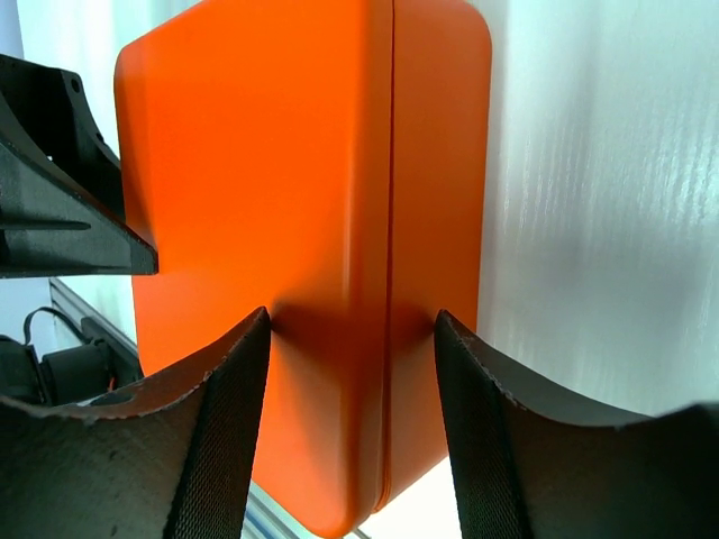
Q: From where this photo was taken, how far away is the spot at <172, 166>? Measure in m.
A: 0.184
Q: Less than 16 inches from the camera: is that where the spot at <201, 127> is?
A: Yep.
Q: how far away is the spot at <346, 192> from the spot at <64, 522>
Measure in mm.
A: 85
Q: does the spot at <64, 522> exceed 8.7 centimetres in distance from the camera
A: Nope.
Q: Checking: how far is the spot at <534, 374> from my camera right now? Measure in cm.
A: 9.3
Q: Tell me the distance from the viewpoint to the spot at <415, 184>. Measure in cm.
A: 12.6
